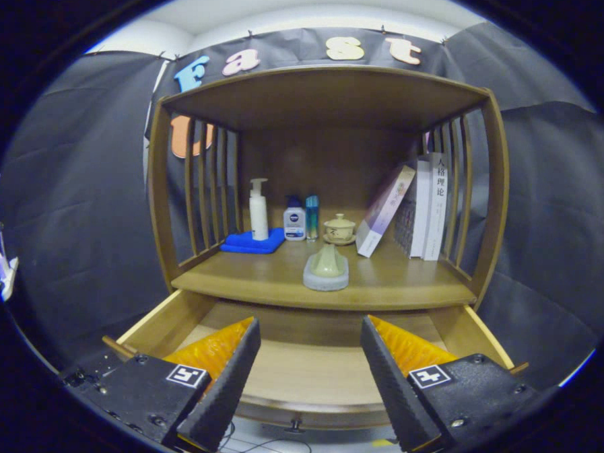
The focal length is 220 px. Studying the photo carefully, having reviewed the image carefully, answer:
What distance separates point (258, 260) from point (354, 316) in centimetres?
24.5

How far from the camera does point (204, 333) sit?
1.101ft

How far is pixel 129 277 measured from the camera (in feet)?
2.825

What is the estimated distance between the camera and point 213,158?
1.547 ft

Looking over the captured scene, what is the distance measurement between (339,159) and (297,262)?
13.19 inches

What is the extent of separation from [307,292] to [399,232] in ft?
1.110

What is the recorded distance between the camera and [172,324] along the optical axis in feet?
0.942

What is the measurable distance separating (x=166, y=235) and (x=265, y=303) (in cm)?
22.2

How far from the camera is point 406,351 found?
3.42 inches

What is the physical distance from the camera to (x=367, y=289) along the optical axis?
1.035 feet

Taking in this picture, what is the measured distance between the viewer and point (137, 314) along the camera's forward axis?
86.5 centimetres

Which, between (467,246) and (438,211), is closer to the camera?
(438,211)

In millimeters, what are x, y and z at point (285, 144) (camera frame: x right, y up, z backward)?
(-49, 265, -569)

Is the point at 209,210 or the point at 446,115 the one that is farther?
the point at 209,210

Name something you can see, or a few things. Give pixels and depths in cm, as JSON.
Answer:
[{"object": "lidded cup", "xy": [339, 229], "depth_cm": 52.8}, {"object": "drawer", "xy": [312, 373], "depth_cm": 25.3}, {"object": "white pump bottle", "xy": [258, 210], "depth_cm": 55.4}, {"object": "blue cloth", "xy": [252, 242], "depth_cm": 50.9}, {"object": "thin blue tube", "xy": [312, 217], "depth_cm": 58.5}, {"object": "countertop", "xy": [400, 283], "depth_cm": 32.9}]

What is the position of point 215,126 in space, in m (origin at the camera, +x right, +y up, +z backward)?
(-0.216, 0.283, -0.450)

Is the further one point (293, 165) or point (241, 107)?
point (293, 165)

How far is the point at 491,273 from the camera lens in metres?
0.222
